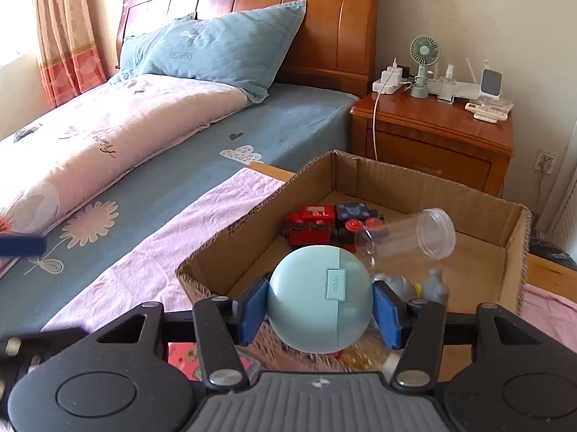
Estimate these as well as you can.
Q: which one closer to camera, the cardboard box or the light blue round case?
A: The light blue round case is closer.
Q: The light blue round case — how wide is it in reality?
A: Probably around 41 millimeters.
